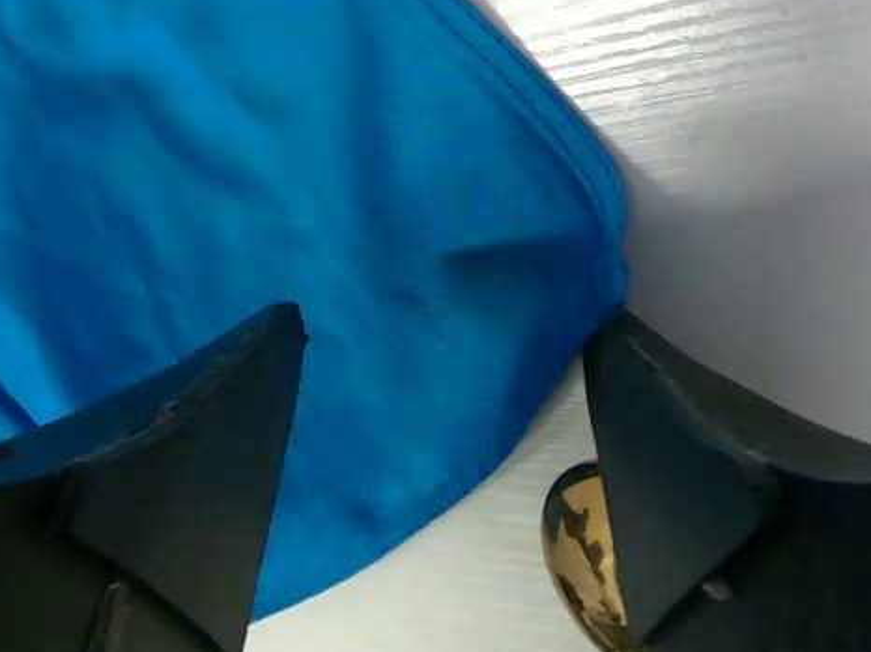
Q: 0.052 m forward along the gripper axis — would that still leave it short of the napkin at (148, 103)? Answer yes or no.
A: Yes.
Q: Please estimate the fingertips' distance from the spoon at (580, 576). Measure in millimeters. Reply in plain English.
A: Right now, the spoon at (580, 576) is 70 mm from the gripper tips.
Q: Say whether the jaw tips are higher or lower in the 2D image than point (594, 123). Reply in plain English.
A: In the 2D image, the jaw tips appear lower than point (594, 123).
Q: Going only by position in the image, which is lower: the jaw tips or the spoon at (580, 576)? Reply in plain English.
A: The spoon at (580, 576) is lower in the image.
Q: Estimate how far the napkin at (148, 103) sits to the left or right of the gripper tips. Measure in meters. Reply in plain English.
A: Taken left-right from the claw, the napkin at (148, 103) is located 0.081 m to the left.
